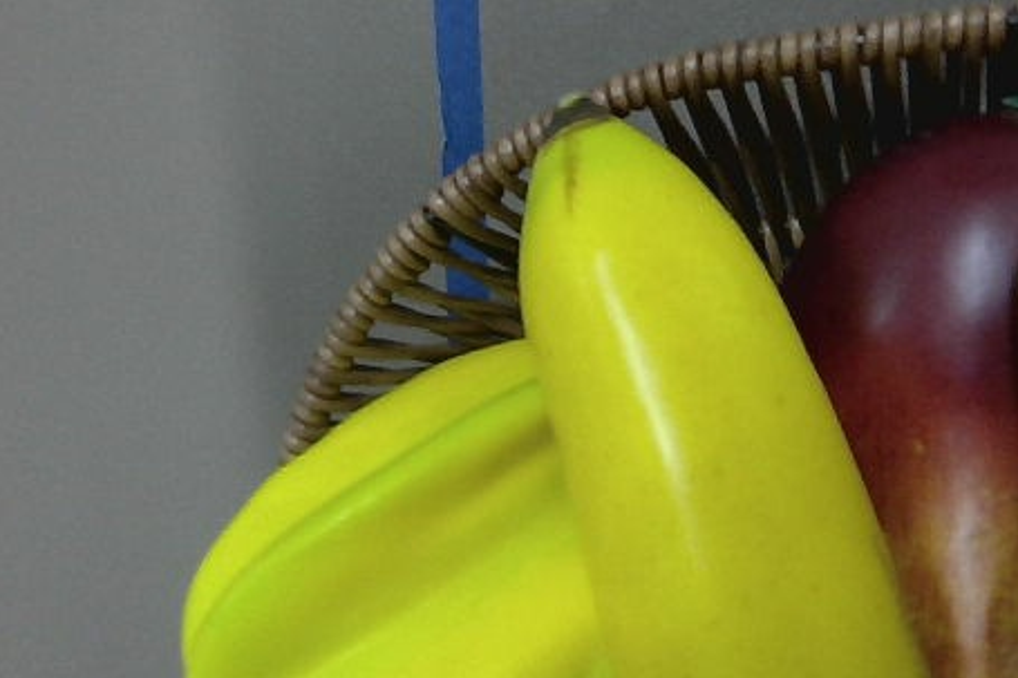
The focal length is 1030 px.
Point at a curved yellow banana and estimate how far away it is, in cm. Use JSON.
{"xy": [737, 558], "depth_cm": 11.7}
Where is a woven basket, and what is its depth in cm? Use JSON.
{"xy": [777, 121], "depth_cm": 18.1}
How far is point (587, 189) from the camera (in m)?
0.14
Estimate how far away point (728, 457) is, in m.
0.12
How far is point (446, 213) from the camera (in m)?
0.18
